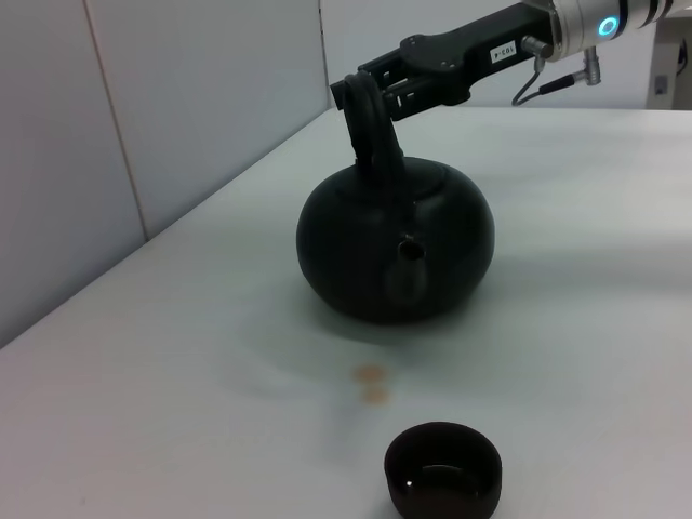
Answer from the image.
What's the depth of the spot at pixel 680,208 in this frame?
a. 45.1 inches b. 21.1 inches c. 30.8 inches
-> b
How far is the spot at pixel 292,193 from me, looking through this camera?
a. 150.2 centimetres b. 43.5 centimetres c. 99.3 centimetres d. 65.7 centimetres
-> d
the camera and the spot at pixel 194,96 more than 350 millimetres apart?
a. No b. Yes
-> b
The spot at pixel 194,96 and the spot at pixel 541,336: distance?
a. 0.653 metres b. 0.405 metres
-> b
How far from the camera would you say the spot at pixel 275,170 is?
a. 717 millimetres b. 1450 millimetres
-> a
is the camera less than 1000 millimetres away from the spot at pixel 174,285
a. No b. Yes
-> b
